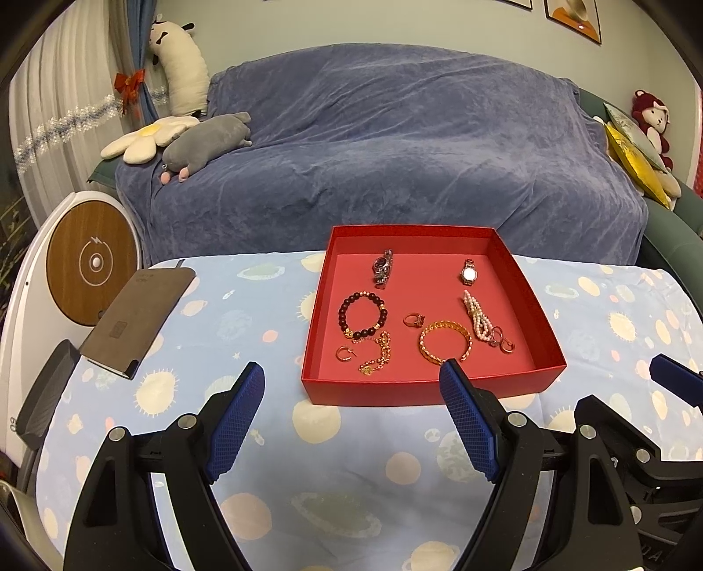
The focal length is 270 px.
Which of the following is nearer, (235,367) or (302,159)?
(235,367)

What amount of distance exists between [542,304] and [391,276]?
0.705 ft

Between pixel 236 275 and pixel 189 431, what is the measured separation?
0.36 metres

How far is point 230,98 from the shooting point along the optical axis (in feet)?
3.41

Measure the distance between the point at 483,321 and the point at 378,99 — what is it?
104.0 centimetres

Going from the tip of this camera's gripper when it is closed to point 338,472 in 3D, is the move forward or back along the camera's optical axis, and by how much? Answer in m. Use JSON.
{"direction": "forward", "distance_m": 0.060}

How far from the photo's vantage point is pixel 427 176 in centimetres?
71.3

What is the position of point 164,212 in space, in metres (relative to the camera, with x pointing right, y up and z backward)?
(-0.711, 0.313, -0.811)

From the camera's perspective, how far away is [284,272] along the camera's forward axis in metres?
0.39

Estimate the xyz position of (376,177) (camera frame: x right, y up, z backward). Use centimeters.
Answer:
(6.8, 33.8, -73.0)

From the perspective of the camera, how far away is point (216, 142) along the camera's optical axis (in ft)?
2.83

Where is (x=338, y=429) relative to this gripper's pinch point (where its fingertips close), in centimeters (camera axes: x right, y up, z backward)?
(-1.3, -8.3, -9.0)

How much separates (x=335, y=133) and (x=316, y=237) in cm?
49.1

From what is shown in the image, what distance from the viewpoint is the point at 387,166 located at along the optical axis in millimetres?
728

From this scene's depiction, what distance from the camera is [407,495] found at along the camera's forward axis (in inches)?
6.77

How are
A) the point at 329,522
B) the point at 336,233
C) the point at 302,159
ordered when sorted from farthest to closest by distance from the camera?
the point at 302,159
the point at 336,233
the point at 329,522

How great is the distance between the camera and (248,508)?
0.16 m

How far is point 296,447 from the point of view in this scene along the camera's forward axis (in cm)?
20.8

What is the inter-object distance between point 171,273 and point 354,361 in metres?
0.34

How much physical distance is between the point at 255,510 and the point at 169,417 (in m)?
0.14

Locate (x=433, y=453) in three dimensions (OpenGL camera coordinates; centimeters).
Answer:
(6.8, -13.4, -19.7)

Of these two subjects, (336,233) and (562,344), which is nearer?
(562,344)

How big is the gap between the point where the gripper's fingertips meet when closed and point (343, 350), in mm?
153

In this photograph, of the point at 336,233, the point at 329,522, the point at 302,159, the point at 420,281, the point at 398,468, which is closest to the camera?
the point at 329,522

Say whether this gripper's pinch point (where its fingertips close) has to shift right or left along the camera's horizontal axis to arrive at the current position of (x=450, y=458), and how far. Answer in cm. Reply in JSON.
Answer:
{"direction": "right", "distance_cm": 8.3}

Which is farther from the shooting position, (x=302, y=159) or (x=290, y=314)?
(x=302, y=159)

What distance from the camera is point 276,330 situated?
0.31 m
